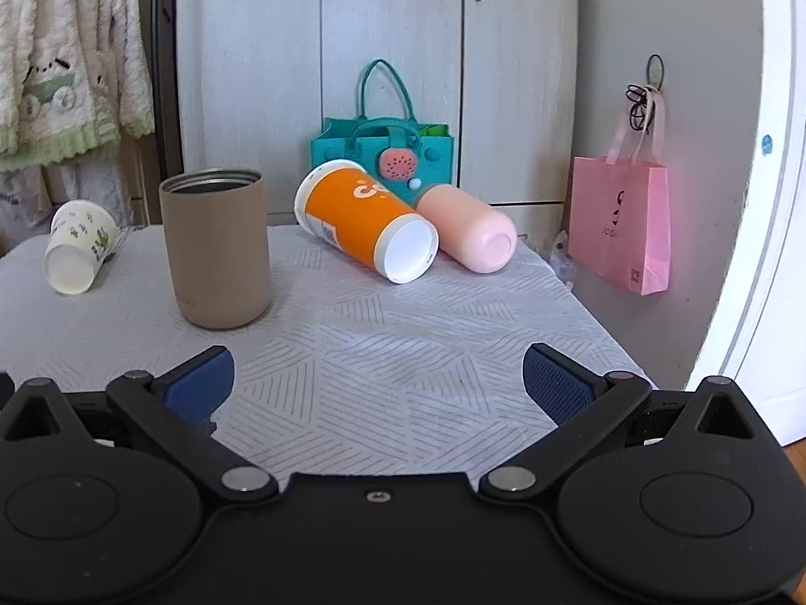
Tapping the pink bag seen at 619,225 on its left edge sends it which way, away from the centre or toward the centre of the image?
away from the centre
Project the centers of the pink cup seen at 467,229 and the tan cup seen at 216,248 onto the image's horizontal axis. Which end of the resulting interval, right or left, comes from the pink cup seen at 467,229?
right
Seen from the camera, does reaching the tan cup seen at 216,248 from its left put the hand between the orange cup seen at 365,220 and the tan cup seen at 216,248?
no
